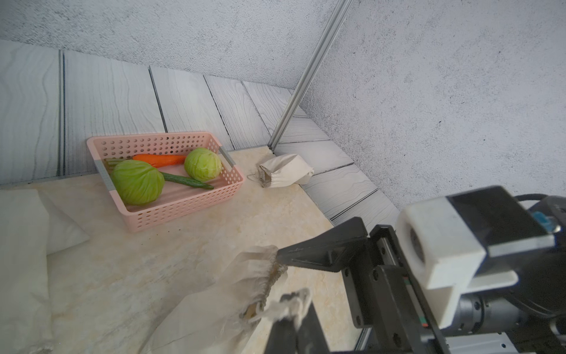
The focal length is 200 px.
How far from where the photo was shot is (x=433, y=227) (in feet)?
0.29

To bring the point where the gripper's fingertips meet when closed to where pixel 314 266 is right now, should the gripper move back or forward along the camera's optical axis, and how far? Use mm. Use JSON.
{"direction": "forward", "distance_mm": 87}

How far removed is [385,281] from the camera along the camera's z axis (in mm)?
138

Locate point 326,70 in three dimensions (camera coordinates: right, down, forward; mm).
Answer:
(138, -411, 741)

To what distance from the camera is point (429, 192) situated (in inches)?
25.04

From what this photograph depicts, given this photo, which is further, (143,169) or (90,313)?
(143,169)

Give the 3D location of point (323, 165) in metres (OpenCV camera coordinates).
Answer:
(0.140, -0.085, 0.811)

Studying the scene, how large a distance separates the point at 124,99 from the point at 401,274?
0.57 meters

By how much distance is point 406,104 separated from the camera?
617mm

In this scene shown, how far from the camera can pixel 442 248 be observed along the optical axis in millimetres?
81

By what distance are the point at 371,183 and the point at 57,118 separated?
2.707 feet

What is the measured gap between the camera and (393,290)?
13.3 cm

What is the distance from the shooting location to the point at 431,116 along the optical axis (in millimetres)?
588

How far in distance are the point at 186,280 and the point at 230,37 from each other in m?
0.56

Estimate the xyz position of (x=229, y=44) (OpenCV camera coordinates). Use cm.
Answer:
(-15.7, -34.9, 51.3)

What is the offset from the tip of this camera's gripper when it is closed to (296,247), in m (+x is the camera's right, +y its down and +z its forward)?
(0.006, -0.005, 0.067)

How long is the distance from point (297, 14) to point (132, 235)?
70.2 centimetres

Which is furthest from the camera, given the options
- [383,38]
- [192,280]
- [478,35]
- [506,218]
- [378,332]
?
[383,38]

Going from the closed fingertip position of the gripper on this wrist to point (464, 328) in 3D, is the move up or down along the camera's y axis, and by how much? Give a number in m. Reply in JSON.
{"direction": "down", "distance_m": 0.046}

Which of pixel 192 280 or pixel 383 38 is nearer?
pixel 192 280

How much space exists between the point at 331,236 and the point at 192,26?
0.52 m

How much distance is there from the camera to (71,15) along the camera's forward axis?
315 millimetres

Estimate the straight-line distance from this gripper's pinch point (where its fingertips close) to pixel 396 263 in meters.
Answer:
0.10

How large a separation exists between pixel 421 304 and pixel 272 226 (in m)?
0.52

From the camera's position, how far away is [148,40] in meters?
0.40

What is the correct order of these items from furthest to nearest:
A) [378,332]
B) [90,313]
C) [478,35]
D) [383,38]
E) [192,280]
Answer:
1. [383,38]
2. [478,35]
3. [192,280]
4. [90,313]
5. [378,332]

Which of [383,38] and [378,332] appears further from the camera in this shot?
[383,38]
